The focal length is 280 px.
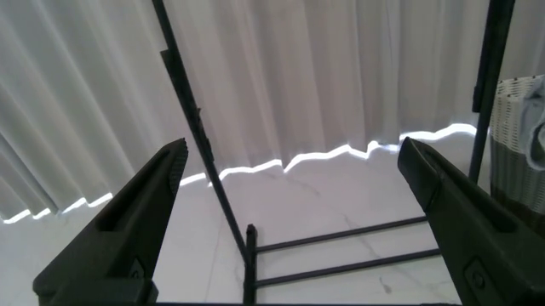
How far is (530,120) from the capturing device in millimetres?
576

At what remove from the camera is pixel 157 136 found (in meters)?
1.443

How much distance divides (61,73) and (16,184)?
2.391 ft

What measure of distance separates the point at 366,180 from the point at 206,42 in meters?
0.961

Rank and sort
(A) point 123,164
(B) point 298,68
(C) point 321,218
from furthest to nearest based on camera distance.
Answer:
(A) point 123,164 > (B) point 298,68 > (C) point 321,218

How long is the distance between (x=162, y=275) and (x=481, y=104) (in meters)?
1.144

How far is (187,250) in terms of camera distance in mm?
1104

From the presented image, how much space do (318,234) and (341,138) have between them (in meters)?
0.610

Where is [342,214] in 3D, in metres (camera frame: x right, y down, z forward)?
(0.285, 0.247, 1.119)

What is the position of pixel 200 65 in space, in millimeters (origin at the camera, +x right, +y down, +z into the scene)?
(-337, -417, 1283)

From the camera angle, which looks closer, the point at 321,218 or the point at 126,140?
the point at 321,218

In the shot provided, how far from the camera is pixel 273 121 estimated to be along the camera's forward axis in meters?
1.389

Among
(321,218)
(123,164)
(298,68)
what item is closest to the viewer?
(321,218)

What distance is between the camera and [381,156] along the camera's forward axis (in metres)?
1.407

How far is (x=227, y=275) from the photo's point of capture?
3.166ft

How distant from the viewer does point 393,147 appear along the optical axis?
4.690ft

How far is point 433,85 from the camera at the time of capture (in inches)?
52.67

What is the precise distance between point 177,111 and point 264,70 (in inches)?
18.52

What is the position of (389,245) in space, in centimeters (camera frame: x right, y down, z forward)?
(39.9, 31.3, 93.9)

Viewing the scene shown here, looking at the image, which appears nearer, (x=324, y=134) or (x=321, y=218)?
(x=321, y=218)

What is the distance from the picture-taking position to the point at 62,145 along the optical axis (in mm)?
1409

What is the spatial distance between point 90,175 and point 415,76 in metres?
1.770

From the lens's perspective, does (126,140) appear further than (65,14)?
Yes
